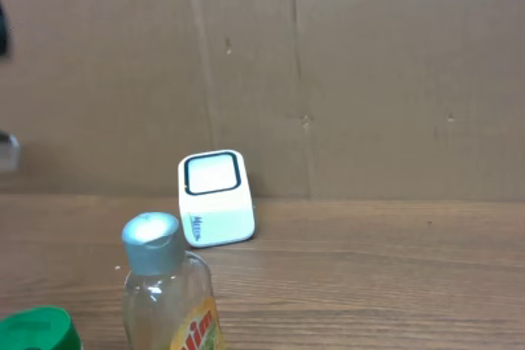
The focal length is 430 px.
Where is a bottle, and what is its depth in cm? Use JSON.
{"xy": [173, 329], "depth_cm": 23.9}
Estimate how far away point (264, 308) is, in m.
0.42
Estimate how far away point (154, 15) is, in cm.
60.8
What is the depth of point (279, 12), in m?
0.56
